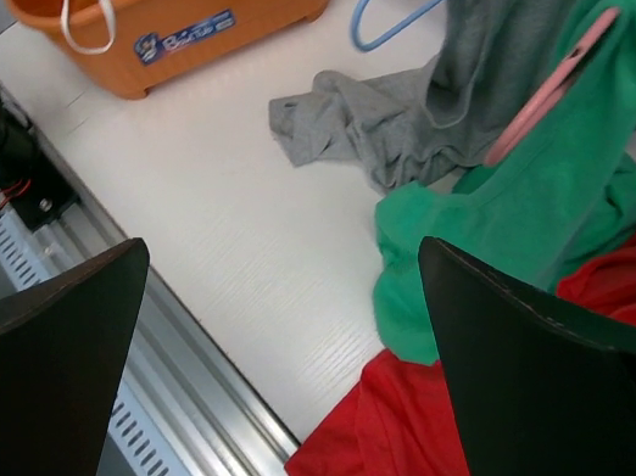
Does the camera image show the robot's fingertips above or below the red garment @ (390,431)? Above.
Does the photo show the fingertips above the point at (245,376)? Yes.
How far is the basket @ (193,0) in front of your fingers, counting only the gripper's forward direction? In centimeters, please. ~40.1 cm.
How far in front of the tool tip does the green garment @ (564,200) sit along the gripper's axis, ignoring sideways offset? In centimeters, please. ~6.5 cm.
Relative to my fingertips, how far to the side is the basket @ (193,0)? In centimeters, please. Left: 9.8 cm.
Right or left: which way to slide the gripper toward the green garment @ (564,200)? Right.
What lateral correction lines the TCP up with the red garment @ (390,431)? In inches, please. Right: 3.6 in.
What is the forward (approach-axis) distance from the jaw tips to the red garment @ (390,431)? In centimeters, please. ~1.9 cm.
